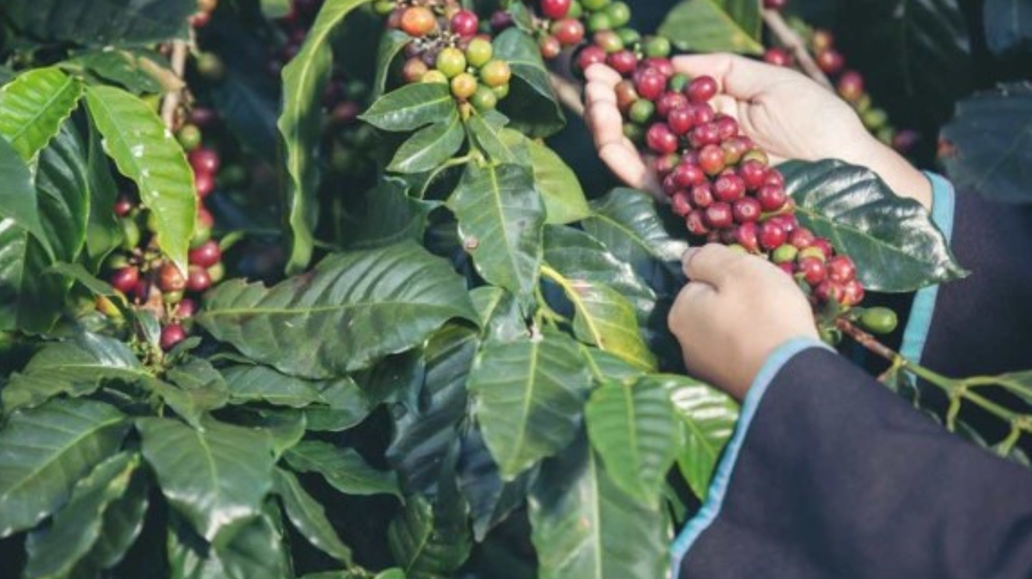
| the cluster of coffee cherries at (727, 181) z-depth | 37 in |
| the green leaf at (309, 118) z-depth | 39 in |
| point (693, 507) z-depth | 35 in |
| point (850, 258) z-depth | 37 in |
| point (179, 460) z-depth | 32 in |
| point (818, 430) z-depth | 33 in |
